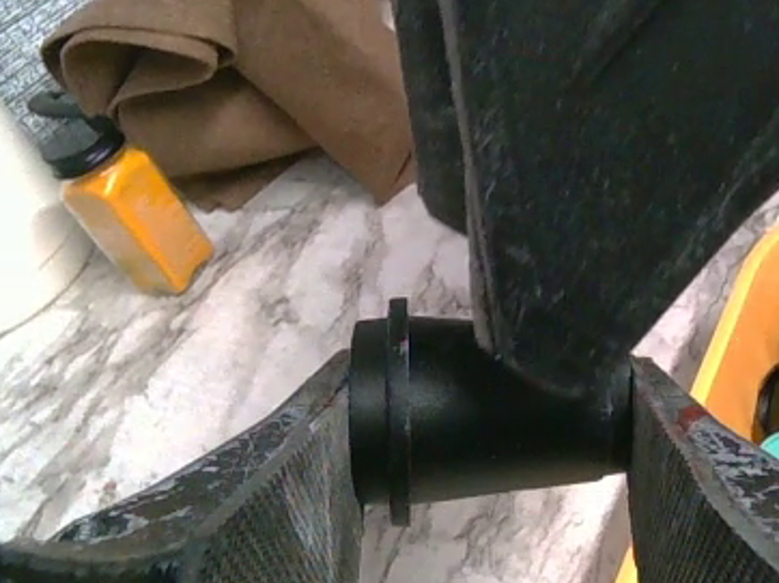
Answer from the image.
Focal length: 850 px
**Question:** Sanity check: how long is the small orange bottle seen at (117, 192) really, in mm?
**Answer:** approx. 113 mm

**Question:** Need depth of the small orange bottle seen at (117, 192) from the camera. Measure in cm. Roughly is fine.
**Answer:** approx. 46 cm

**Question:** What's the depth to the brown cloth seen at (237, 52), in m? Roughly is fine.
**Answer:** approx. 0.49 m

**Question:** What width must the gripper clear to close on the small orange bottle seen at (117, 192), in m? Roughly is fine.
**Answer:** approx. 0.05 m

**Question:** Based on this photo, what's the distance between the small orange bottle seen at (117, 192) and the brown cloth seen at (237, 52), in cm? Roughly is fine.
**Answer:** approx. 11 cm

